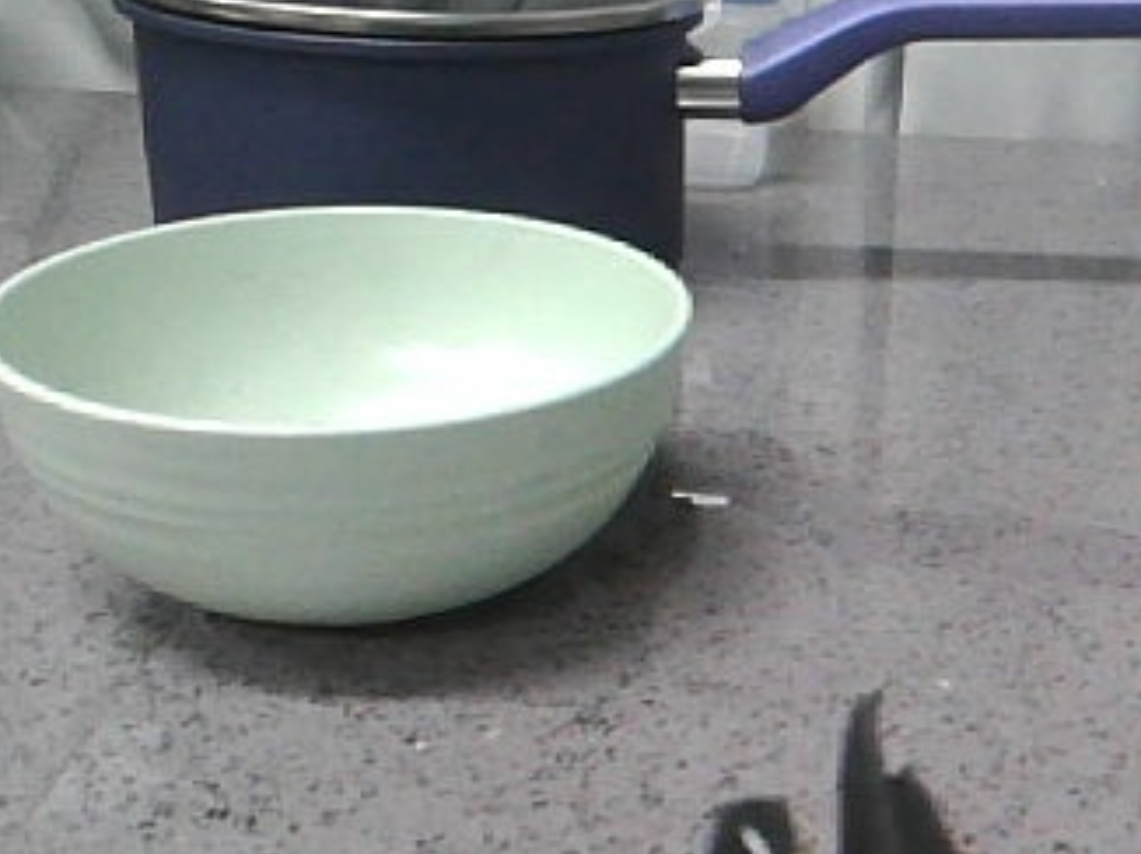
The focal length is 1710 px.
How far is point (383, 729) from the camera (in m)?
0.296
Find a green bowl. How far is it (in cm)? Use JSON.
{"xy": [453, 372], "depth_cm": 39.8}
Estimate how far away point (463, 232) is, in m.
0.392
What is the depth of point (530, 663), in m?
0.317
